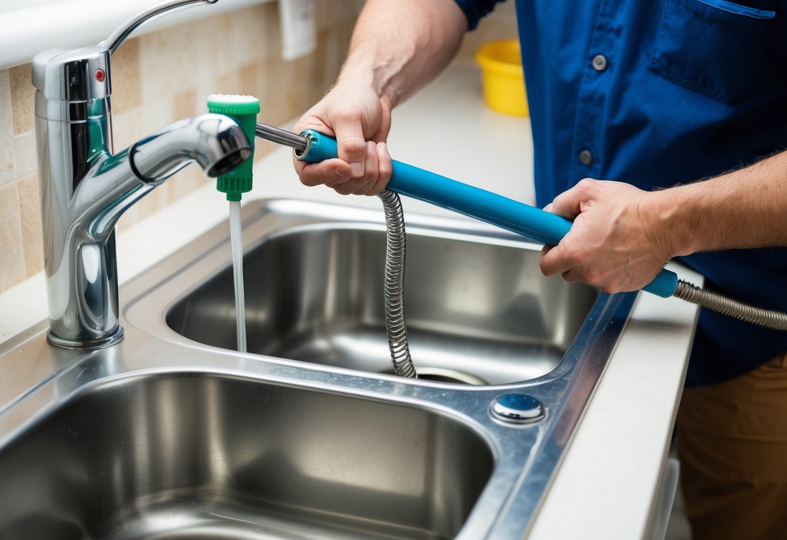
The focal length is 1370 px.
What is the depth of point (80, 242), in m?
1.081
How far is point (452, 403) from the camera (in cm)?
107.5
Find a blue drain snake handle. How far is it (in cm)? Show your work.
Location: (477, 204)
Opposite edges: (305, 135), (676, 280)
Apparent span = √((676 - 305)² + (280 - 135)²) = 398 px
Physical span ≈ 34.3 cm
Distance from the camera = focal length × physical span / apparent span = 1370 × 34.3 / 398 = 118.1 cm
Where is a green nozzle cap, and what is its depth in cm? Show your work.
Location: (248, 126)
Opposite edges: (236, 95), (237, 200)
Apparent span = √((237 - 236)² + (200 - 95)²) = 105 px
Physical span ≈ 7.9 cm
Distance from the camera = focal length × physical span / apparent span = 1370 × 7.9 / 105 = 103.1 cm
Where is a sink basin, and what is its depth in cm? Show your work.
Location: (346, 304)
Opposite edges: (185, 295), (588, 311)
Apparent span = √((588 - 185)² + (311 - 295)²) = 403 px
Physical span ≈ 41.5 cm
Distance from the camera = focal length × physical span / apparent span = 1370 × 41.5 / 403 = 141.1 cm
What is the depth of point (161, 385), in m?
1.111
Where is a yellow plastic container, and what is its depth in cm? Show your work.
Location: (503, 76)
Opposite edges: (494, 41), (512, 114)
Apparent span = √((512 - 494)² + (114 - 41)²) = 75 px
Physical span ≈ 10.1 cm
Distance from the camera = focal length × physical span / apparent span = 1370 × 10.1 / 75 = 184.5 cm
